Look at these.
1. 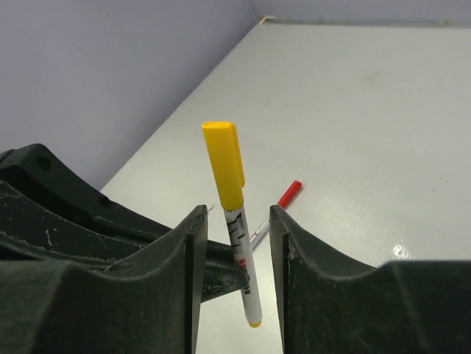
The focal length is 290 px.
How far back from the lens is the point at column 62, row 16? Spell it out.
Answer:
four hundred ninety-eight millimetres
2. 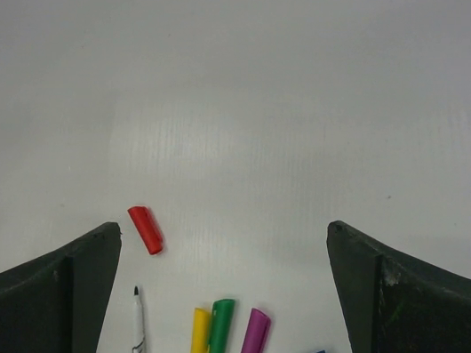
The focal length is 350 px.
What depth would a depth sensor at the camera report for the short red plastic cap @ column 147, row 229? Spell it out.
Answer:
two hundred seventy millimetres
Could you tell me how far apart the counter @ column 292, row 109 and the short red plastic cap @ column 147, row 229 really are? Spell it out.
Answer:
one hundred forty-four millimetres
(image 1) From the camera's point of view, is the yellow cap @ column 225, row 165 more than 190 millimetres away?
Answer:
no
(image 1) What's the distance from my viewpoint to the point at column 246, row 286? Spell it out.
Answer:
one hundred fifty-eight millimetres
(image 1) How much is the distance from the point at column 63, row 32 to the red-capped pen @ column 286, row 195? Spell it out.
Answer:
four hundred eighty-eight millimetres
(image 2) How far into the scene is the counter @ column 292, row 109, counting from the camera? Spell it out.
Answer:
two hundred sixty-five millimetres
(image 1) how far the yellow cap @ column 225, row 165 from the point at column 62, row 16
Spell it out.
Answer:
five hundred sixty-three millimetres
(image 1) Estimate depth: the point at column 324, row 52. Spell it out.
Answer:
five hundred twenty-six millimetres
